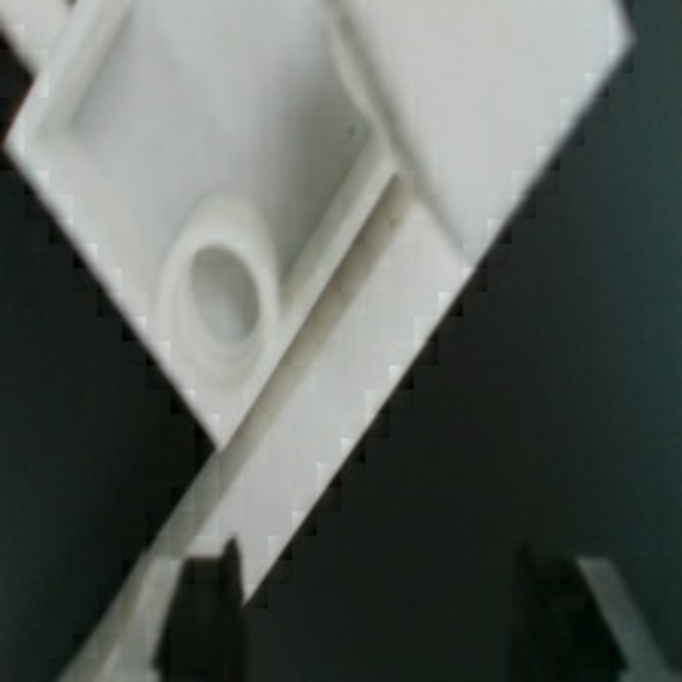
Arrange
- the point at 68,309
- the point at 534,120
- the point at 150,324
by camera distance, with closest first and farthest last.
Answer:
1. the point at 534,120
2. the point at 150,324
3. the point at 68,309

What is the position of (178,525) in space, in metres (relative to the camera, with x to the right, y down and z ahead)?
(-0.058, 0.037, 0.165)

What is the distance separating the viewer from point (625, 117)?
0.165 metres

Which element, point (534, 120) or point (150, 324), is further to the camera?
point (150, 324)

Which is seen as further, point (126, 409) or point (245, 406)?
point (126, 409)

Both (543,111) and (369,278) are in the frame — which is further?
(369,278)

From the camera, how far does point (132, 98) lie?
0.145 m

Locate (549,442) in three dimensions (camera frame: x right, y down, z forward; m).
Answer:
(0.079, 0.024, 0.188)

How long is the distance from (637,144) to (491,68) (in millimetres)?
128

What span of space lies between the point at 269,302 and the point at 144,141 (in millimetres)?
51

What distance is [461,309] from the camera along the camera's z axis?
0.172 meters

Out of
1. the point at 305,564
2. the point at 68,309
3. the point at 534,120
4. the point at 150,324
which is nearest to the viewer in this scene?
the point at 534,120

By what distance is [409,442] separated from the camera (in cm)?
18.0

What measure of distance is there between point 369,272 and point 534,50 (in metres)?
0.070

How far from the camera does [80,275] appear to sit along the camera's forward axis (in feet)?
0.509

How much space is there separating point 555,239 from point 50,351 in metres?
0.173

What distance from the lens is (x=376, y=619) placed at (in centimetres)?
19.3

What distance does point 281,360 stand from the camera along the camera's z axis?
0.150 m

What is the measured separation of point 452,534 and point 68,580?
0.144 m

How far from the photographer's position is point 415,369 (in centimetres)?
17.5

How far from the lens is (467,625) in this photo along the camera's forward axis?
0.199 metres

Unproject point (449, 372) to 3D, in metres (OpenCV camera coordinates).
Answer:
(0.038, 0.008, 0.177)

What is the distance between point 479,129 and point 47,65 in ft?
0.349
